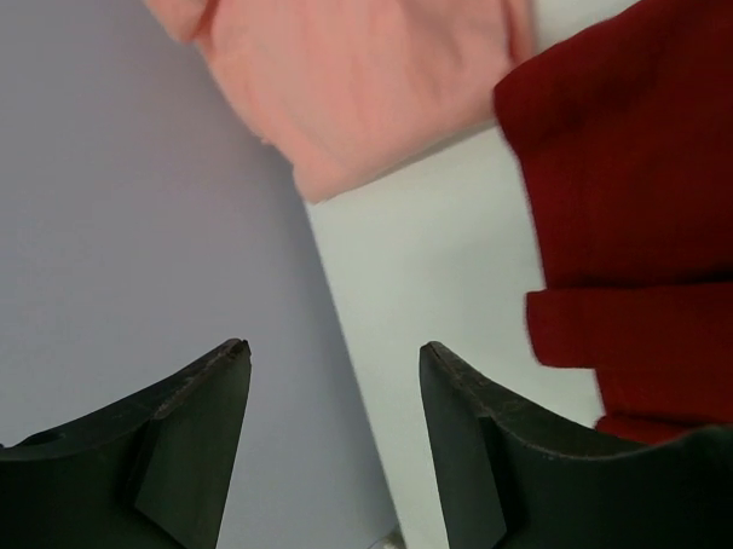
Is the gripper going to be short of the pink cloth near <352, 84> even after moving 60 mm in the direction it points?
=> Yes
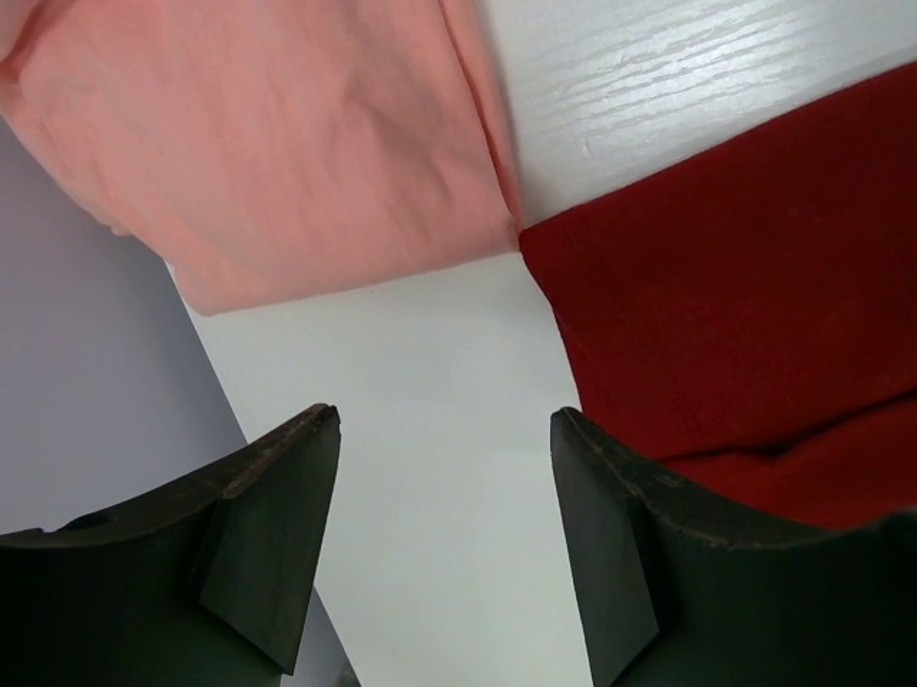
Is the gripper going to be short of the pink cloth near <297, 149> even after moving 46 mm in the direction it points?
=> Yes
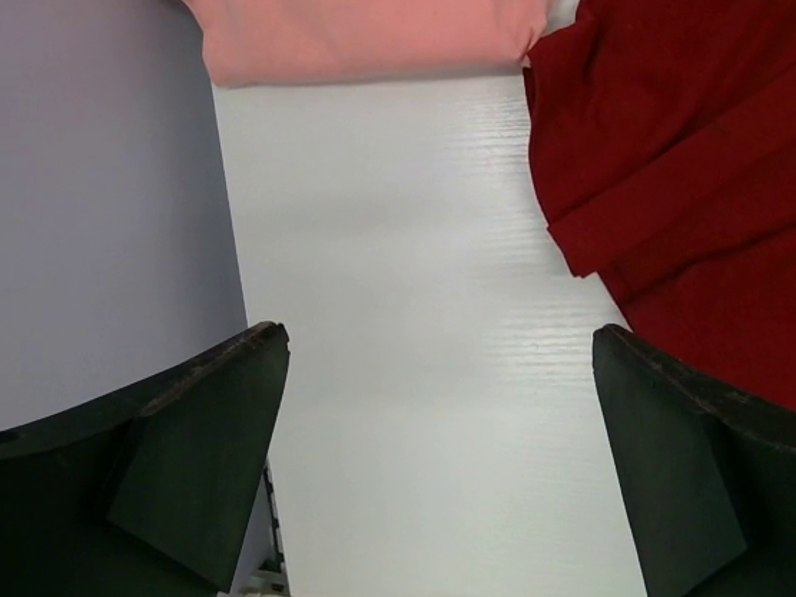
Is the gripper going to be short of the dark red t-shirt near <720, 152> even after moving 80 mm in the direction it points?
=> Yes
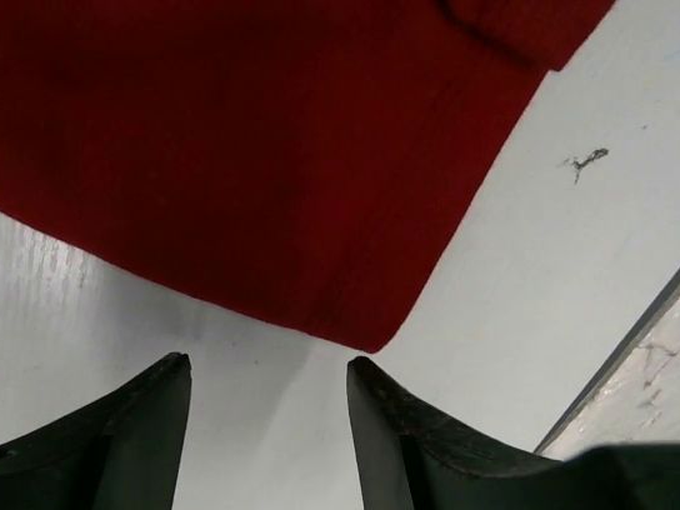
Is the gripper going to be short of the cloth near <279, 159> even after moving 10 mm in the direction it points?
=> Yes
